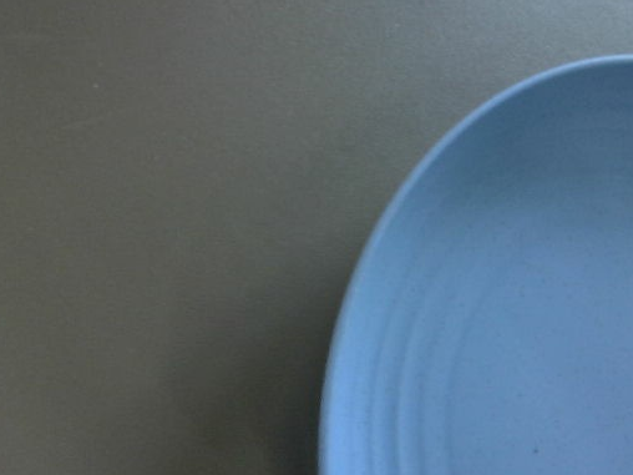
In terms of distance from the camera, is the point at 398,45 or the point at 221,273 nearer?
the point at 221,273

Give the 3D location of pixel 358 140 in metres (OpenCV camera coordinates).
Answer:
(0.013, -0.030, 0.179)

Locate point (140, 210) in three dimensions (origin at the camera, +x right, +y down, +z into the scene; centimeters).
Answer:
(-4.9, -0.8, 16.2)

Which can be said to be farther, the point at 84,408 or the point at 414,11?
the point at 414,11

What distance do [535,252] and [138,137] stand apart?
124 millimetres

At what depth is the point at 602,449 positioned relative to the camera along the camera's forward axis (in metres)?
0.18

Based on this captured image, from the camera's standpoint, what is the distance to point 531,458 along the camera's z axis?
173 millimetres

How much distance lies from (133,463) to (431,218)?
10.4 cm

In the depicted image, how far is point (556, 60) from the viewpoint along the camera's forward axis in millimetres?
199

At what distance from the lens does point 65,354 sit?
0.502 ft

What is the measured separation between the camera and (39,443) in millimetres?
149

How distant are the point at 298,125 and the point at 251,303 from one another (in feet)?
0.18

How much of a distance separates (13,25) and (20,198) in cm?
4.9

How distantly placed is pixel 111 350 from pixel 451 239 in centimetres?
10.0

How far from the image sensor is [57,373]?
152mm

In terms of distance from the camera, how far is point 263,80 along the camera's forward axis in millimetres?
175

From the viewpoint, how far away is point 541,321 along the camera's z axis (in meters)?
0.18

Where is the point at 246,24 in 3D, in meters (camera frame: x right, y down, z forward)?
(-0.021, -0.065, 0.177)

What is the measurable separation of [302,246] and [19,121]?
85 mm

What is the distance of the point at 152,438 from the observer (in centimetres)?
15.5
